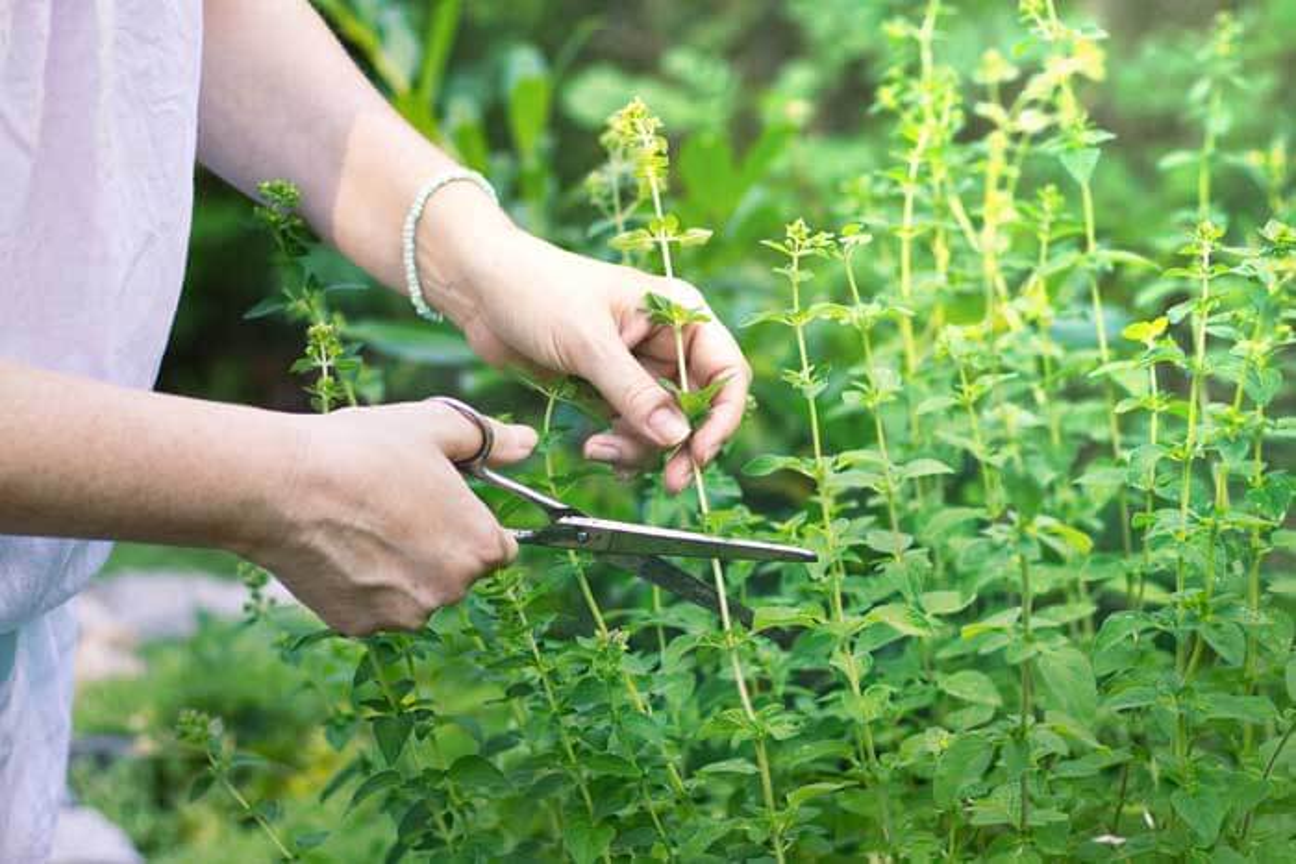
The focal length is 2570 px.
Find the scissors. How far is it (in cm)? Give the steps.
Position in the image: (624, 533)
Edges: (458, 463), (813, 559)
Size in the image = sqrt((813 - 458)^2 + (559 - 463)^2) = 368 px
Real size ≈ 15.6 cm
Depth = focal length * real size / size in the image = 2570 * 15.6 / 368 = 108.9 cm
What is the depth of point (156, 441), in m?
0.941
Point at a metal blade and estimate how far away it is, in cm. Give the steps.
Position in the image: (652, 543)
Edges: (515, 531), (811, 554)
Size in the image = sqrt((811 - 515)^2 + (554 - 531)^2) = 297 px
Real size ≈ 12.6 cm
Depth = focal length * real size / size in the image = 2570 * 12.6 / 297 = 109.0 cm
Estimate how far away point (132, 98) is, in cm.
108.4
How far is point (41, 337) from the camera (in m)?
1.056
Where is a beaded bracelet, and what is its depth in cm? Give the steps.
Position in the image: (413, 226)
Edges: (410, 300), (454, 169)
Size in the image = sqrt((454 - 410)^2 + (300 - 169)^2) = 138 px
Real size ≈ 6.4 cm
Depth = focal length * real size / size in the image = 2570 * 6.4 / 138 = 119.2 cm
